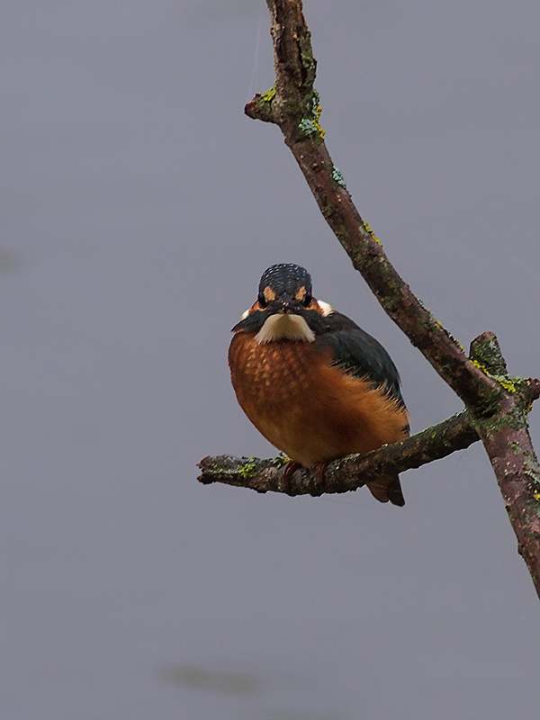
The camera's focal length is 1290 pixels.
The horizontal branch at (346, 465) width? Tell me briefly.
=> Maybe 1.3 cm.
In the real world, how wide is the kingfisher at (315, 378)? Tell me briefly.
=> Just about 6.3 cm.
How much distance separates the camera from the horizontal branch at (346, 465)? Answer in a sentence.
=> I'd estimate 53.0 cm.
